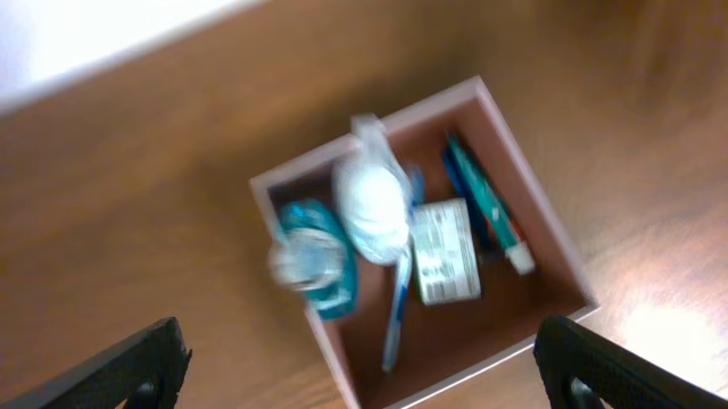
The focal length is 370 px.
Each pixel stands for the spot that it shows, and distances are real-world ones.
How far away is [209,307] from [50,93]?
0.950 feet

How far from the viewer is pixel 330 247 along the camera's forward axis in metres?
0.19

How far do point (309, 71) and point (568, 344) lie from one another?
1.218 feet

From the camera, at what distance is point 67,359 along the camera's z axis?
35.0cm

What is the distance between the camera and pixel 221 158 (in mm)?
378

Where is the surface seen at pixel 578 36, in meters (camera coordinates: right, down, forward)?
(0.230, -0.183, 0.395)

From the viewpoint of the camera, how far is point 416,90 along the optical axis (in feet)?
1.27

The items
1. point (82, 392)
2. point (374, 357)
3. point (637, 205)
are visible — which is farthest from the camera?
point (637, 205)

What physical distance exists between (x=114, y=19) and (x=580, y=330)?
18.05 inches

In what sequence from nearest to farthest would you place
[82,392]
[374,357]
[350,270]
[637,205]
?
[82,392], [350,270], [374,357], [637,205]

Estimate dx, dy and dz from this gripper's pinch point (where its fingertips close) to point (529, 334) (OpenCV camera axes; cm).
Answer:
(12.4, 6.3, 18.1)

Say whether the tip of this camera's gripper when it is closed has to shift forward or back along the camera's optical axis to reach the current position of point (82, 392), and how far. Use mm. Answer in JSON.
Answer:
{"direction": "back", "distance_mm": 34}

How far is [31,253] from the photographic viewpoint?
1.198ft

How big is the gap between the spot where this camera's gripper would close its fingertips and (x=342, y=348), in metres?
0.26

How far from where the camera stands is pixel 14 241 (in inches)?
14.46

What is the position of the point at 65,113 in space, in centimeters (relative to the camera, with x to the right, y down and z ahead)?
(-31.9, -9.9, 38.7)

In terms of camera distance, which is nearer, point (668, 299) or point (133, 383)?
point (133, 383)

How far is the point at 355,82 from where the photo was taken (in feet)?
1.28

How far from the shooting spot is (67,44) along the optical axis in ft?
1.19

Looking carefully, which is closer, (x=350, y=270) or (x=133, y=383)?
(x=133, y=383)

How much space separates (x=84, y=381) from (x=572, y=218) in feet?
1.30

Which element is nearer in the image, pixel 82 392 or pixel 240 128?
pixel 82 392

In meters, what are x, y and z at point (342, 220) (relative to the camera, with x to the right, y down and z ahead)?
(-0.015, 0.010, 0.241)

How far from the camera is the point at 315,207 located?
0.24 meters

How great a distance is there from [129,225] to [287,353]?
0.20m

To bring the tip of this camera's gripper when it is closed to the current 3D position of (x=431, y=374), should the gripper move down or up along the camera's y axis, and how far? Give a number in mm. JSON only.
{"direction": "down", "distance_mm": 102}

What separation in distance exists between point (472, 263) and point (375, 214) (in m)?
0.15
